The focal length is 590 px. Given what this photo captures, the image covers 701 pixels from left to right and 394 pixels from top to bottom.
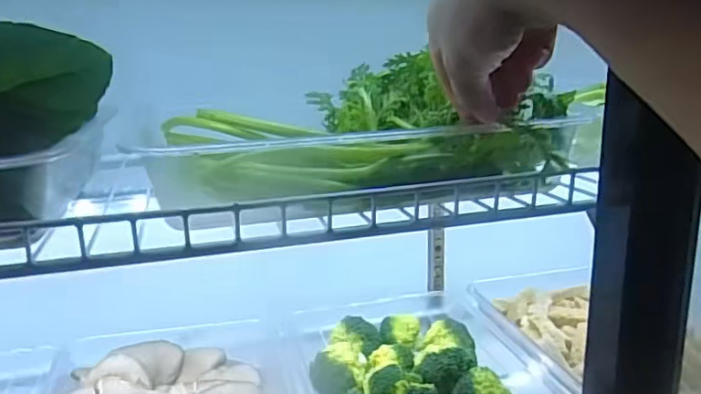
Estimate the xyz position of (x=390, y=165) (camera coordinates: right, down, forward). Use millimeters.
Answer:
(25, -20, 380)

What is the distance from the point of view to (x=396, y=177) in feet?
1.25

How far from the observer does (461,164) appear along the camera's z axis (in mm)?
389

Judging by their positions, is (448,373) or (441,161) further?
(448,373)

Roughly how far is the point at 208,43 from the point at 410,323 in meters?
0.49

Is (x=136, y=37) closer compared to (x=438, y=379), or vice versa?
(x=438, y=379)

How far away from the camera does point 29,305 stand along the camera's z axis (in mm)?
704

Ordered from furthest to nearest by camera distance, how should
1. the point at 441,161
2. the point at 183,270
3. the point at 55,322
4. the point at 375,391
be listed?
the point at 183,270, the point at 55,322, the point at 375,391, the point at 441,161

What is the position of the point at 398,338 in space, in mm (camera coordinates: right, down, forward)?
(50, 148, 616)

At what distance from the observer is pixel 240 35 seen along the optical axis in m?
0.84

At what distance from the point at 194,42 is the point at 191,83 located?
5.8 centimetres

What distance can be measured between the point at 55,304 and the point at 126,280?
8.8 centimetres

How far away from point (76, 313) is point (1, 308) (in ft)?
0.27

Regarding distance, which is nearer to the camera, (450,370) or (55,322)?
(450,370)

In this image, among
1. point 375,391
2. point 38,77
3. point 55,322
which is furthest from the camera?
point 55,322

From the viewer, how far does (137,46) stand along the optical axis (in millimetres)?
817

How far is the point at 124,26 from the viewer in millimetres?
810

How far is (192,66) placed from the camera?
2.780 feet

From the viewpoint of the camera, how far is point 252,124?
0.43m

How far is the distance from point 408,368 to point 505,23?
1.170 feet

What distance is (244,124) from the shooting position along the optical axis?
428 millimetres

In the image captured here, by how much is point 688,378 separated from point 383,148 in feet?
1.21

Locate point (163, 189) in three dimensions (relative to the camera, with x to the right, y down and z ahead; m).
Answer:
(-0.124, -0.005, 0.394)
